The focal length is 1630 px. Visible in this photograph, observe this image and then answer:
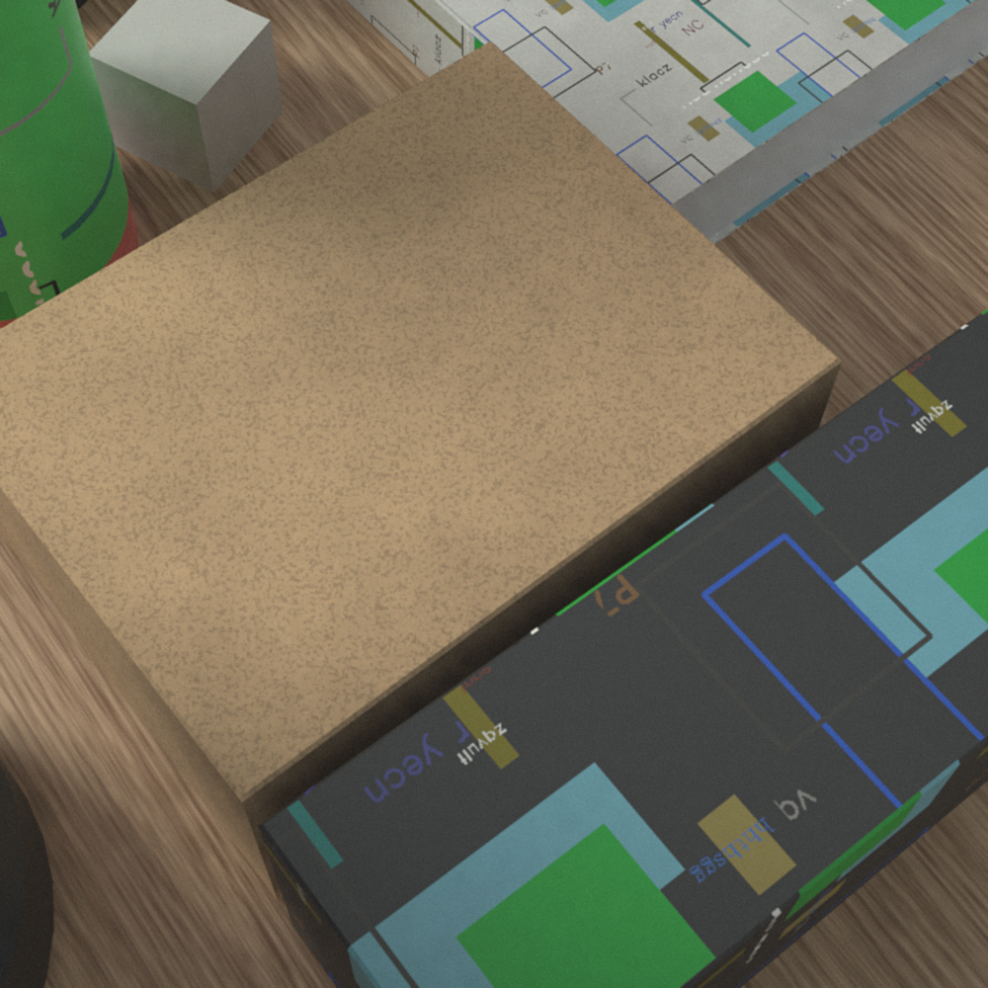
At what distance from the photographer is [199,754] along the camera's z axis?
1.021ft

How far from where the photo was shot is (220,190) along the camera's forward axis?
0.45 m

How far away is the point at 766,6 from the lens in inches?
17.50

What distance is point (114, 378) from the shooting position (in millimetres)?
341

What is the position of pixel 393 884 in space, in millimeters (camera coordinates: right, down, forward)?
(-18, 68, 286)

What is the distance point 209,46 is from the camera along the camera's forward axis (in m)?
0.43

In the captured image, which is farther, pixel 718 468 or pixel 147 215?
pixel 147 215

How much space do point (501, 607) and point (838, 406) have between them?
142mm

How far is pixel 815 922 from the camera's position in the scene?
1.144 ft

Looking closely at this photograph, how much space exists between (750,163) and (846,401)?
0.07 metres

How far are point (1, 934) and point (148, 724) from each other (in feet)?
0.20

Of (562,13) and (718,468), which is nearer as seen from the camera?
(718,468)

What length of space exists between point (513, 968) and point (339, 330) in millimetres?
140

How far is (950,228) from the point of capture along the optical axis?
0.45 metres

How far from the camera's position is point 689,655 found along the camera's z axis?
30.8 cm

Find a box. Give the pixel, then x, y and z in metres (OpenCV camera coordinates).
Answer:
[380,426], at (-0.023, -0.014, 0.337)

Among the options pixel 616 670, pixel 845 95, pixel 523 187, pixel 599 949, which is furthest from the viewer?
pixel 845 95

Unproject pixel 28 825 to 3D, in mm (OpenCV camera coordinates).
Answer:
(-97, 69, 341)
